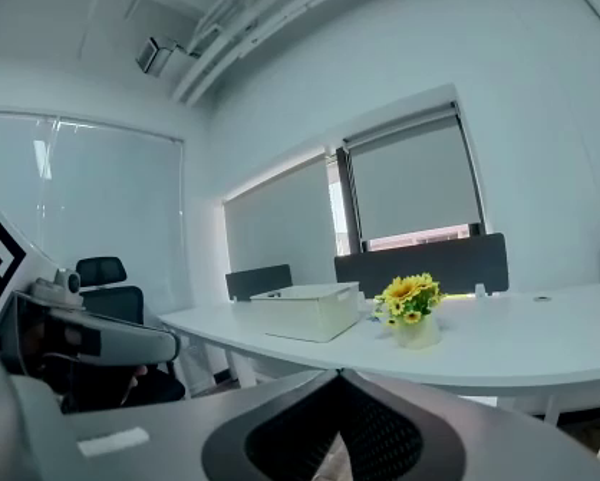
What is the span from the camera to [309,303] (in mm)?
601

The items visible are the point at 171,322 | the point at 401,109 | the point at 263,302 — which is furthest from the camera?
the point at 171,322

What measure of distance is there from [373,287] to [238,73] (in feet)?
7.988

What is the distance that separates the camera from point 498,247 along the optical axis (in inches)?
23.68

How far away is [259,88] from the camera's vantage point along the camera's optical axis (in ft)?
5.709

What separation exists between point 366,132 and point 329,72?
0.493m

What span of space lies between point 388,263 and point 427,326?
52.2 centimetres

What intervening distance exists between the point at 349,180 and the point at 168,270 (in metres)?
1.688

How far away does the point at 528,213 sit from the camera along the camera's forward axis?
57.4 cm

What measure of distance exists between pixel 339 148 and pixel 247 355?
4.439ft

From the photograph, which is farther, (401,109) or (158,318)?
(158,318)

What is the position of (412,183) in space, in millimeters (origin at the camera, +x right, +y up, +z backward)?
(612, 335, -1088)

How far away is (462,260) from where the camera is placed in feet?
2.281

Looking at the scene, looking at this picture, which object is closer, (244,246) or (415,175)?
(415,175)

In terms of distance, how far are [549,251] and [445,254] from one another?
45.1cm

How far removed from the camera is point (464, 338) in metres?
0.388

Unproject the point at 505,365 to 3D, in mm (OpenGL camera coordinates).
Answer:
(357, -220, -236)

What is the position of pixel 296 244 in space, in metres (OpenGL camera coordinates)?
(-0.027, -0.030, -1.565)

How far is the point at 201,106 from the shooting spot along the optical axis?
88.88 inches

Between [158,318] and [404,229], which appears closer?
[404,229]

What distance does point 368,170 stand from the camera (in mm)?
1268

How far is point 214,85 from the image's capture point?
7.731 ft

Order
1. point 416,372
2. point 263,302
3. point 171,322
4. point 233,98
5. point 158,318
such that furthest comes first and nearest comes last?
point 233,98, point 158,318, point 171,322, point 263,302, point 416,372
